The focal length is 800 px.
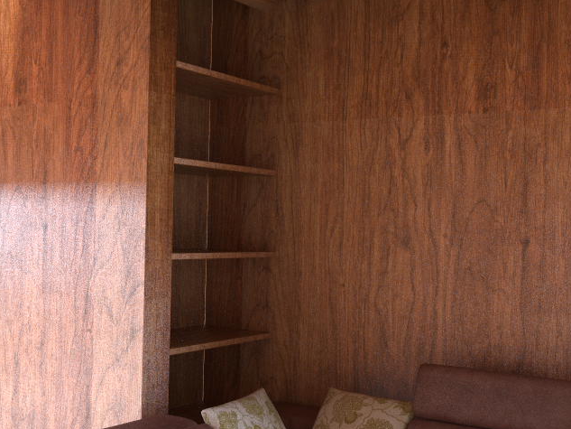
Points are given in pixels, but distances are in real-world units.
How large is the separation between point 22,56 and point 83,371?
1.36m

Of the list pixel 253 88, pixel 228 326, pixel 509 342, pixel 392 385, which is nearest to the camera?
pixel 509 342

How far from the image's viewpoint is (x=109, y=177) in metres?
3.18

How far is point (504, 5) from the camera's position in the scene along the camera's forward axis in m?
3.14

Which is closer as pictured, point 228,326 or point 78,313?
point 78,313

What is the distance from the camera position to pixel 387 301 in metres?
3.40

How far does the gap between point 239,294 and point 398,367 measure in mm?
900

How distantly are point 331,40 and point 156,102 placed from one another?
0.93 metres

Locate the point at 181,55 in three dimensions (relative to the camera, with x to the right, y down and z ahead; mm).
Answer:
(-486, -745, 3830)

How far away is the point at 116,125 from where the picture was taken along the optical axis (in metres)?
3.16

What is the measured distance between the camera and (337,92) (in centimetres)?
357

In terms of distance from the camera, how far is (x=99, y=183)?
3.21 m

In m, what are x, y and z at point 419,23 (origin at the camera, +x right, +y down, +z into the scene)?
(0.56, -0.80, 3.35)

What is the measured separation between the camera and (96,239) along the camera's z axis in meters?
3.21

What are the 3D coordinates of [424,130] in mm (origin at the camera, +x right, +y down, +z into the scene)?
(580, -349, 3327)

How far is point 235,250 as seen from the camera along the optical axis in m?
3.76

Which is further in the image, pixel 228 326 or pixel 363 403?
pixel 228 326

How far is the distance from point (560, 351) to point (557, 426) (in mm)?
343

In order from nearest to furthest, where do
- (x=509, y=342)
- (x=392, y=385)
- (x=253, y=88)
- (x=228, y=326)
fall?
(x=509, y=342) < (x=392, y=385) < (x=253, y=88) < (x=228, y=326)

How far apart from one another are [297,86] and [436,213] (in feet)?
3.00

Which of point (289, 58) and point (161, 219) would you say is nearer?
point (161, 219)

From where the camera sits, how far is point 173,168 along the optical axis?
318 centimetres

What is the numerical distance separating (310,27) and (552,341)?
1.75 metres
